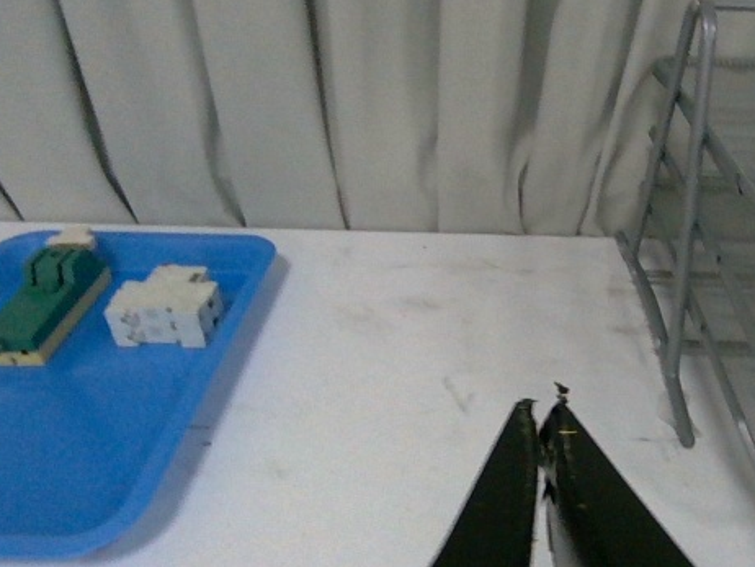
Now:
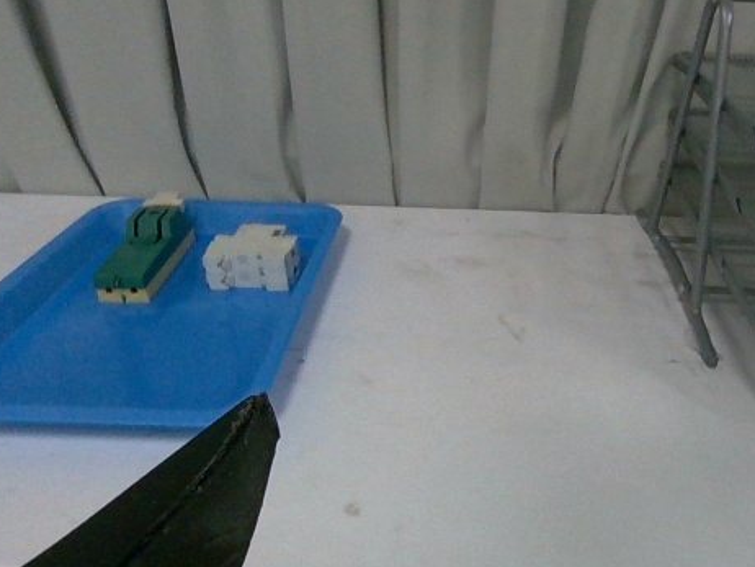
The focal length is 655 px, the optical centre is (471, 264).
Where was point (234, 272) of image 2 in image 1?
[143, 326]
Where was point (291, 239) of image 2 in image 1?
[210, 286]
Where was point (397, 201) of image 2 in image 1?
[346, 224]
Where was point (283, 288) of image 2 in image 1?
[199, 344]
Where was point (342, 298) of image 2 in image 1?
[267, 354]
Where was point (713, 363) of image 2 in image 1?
[689, 442]
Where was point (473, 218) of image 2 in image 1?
[429, 244]
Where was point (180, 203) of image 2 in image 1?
[90, 240]
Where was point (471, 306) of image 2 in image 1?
[414, 364]
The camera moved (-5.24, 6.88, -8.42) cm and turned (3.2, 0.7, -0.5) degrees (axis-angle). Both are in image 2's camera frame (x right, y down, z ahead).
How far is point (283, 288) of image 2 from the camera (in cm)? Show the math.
Match in image 1: (199, 344)
Lens distortion: small
Corrected for the turn = (199, 344) rotated by (-3.2, -0.7, 0.5) degrees = (186, 379)
Parallax in x = 186 - 283 = -97 px
Pixels from centre = 186 - 471 = -285 px
Depth = (focal length * move right - pixels from centre * move ahead) / parallax = (655 * (-5.24) - (-285) * (-8.42)) / (-97) = (-3432.2 - 2399.7) / (-97) = -5831.9 / (-97) = 60.1 cm
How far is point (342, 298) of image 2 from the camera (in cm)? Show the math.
Match in image 1: (267, 354)
Lens distortion: small
Corrected for the turn = (267, 354) rotated by (-3.2, -0.7, 0.5) degrees = (255, 390)
Parallax in y = 390 - 298 = 92 px
Pixels from centre = 390 - 264 = 126 px
Depth = (focal length * move down - pixels from centre * move ahead) / parallax = (655 * 6.88 - 126 * (-8.42)) / 92 = (4506.4 - (-1060.92)) / 92 = 5567.32 / 92 = 60.5 cm
